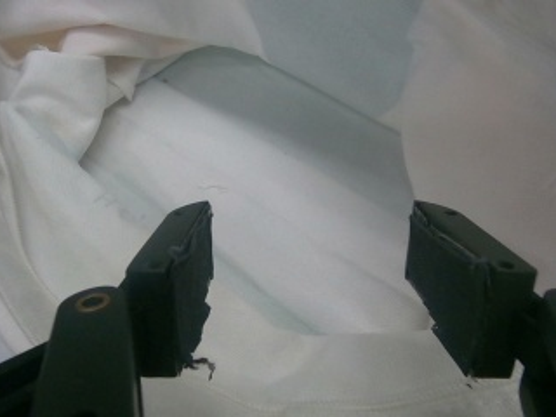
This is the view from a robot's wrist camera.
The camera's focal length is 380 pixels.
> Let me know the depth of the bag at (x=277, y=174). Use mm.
202 mm
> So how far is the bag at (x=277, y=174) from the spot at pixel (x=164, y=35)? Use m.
0.105 m
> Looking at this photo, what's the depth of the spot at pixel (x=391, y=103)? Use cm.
18.3 cm
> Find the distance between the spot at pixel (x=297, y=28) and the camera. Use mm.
183 mm
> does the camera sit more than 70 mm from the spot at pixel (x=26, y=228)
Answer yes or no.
Yes
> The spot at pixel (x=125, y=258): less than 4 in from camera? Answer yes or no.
No
